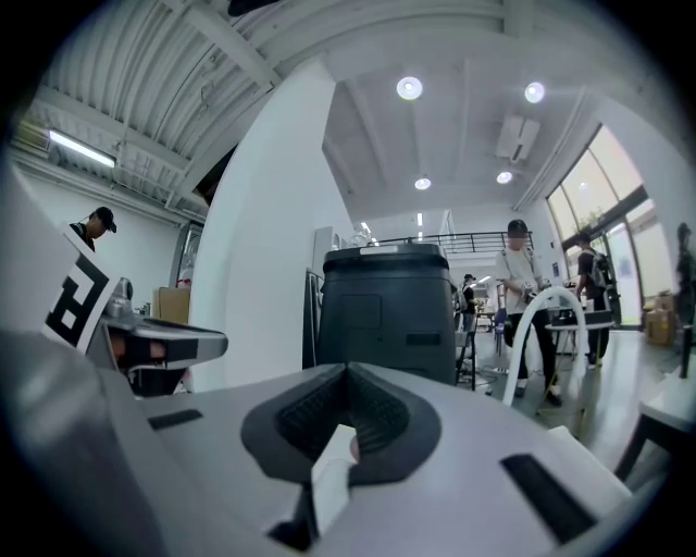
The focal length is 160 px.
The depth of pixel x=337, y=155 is 4152 millimetres.
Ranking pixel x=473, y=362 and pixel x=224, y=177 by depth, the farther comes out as pixel x=473, y=362.
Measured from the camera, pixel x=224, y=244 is 292 millimetres away.
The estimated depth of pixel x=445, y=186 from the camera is 4477 millimetres.
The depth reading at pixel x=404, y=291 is 548 millimetres.
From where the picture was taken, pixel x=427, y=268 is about 548 millimetres away.
